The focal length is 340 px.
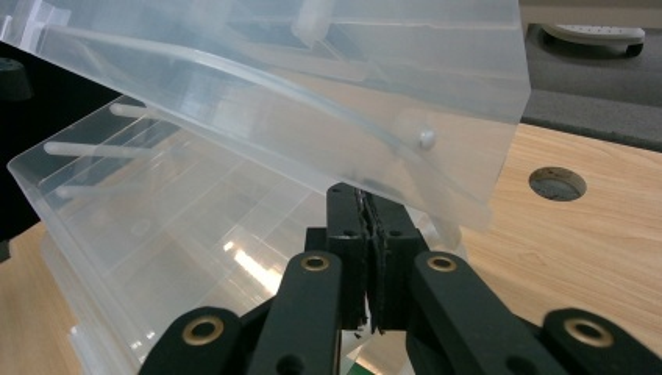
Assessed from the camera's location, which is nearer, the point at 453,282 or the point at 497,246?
the point at 453,282

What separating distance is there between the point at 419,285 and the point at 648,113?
1588 mm

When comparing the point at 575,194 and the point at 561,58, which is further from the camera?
the point at 561,58

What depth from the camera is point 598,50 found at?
4.931 feet

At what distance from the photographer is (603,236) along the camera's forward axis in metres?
0.291

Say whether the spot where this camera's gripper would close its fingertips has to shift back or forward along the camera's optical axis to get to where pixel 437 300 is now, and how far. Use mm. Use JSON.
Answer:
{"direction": "back", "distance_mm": 54}

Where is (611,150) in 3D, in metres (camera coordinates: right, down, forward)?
(0.297, -0.038, 0.356)

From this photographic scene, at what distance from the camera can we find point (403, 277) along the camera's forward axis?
0.076 meters

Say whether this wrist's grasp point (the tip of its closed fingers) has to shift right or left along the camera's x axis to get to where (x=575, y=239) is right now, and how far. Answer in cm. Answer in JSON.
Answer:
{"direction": "right", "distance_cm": 20.6}

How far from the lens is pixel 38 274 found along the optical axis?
418 millimetres

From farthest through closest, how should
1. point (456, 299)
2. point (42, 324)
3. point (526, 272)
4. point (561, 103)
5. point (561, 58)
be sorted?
point (561, 58) > point (561, 103) > point (42, 324) > point (526, 272) > point (456, 299)

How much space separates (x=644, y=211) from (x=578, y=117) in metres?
1.170

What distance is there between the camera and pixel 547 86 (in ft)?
4.637

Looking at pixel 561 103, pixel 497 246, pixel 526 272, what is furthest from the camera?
pixel 561 103

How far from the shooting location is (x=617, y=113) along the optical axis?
3.985 ft

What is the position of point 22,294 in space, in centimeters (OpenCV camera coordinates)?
(-36.3, 12.7, 39.8)

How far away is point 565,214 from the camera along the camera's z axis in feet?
1.033

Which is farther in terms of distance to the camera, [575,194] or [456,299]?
[575,194]

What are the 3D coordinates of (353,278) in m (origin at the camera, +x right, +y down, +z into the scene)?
(0.005, 0.021, 0.077)

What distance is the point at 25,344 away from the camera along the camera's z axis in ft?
1.130

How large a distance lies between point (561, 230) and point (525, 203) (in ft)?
0.130

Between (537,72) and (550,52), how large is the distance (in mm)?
189

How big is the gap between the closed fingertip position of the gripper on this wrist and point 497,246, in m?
0.247

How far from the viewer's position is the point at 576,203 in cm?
32.0

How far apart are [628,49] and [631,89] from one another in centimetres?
30.2

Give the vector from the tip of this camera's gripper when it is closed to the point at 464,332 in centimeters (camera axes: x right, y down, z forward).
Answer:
(1.1, 1.5, -6.1)

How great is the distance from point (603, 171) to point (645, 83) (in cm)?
137.7
